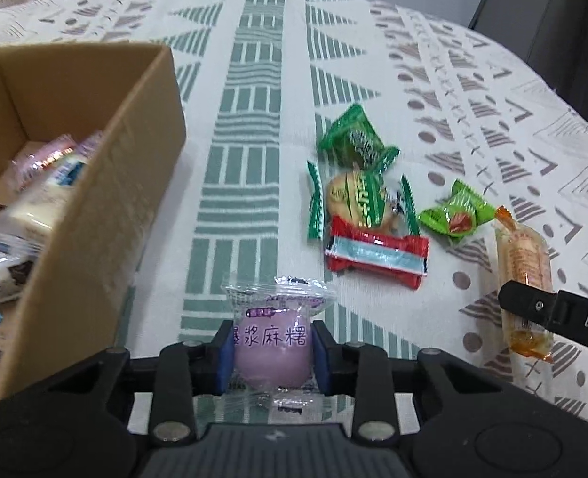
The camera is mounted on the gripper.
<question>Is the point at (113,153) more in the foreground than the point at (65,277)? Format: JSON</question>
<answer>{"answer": false}</answer>
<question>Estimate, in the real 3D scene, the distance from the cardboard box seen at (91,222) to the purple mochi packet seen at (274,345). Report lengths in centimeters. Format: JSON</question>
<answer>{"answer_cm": 8.7}</answer>
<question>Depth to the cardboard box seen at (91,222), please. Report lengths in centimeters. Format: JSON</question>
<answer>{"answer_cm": 12.2}</answer>
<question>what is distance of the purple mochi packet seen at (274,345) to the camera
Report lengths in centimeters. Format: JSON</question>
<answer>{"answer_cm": 12.8}</answer>
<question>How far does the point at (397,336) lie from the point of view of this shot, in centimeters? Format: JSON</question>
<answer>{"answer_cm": 20.5}</answer>
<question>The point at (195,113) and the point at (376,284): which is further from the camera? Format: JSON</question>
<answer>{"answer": "point at (195,113)"}</answer>
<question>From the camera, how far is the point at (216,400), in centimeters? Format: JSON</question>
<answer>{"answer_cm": 16.8}</answer>
